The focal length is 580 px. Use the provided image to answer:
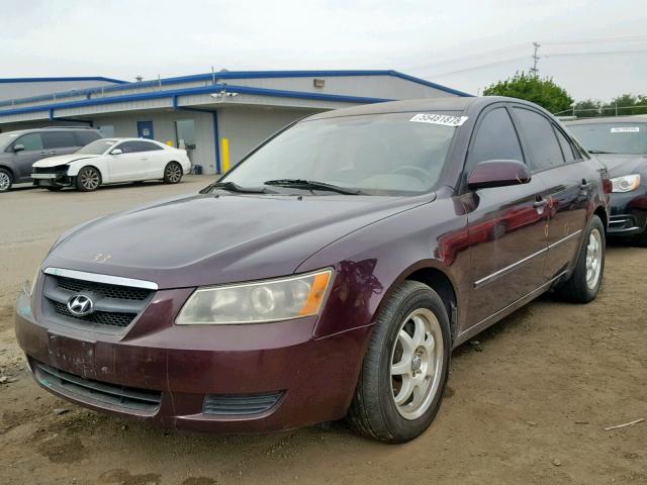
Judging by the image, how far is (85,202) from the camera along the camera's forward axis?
41.1 ft

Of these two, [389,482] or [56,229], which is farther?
[56,229]

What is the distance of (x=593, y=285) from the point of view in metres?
4.81

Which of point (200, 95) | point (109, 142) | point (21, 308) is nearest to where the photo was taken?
point (21, 308)

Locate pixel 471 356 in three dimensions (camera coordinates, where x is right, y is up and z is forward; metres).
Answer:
(0.94, -0.72, 3.68)

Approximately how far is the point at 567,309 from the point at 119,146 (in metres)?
14.0

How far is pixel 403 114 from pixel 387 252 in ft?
4.83

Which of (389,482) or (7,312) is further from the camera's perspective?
(7,312)

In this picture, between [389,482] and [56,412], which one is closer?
[389,482]

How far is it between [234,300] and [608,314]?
3.42 m

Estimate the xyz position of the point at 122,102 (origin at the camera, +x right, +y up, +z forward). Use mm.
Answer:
(-8865, 6185, 25516)

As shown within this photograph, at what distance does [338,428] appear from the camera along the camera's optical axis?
9.06 feet

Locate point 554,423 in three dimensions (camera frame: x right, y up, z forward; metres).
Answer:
(1.12, -0.88, 2.79)

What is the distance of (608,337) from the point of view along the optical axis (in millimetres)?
3953

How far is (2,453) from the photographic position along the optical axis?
263 centimetres

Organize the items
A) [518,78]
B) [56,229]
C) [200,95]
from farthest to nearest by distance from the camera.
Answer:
[518,78] > [200,95] > [56,229]

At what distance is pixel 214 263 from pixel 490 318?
1844 mm

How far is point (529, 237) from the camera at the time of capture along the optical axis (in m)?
3.59

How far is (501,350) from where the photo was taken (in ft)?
12.4

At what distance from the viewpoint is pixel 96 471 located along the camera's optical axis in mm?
2469

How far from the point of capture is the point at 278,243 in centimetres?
237

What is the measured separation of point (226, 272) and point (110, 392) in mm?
687

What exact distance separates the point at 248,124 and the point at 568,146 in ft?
71.7
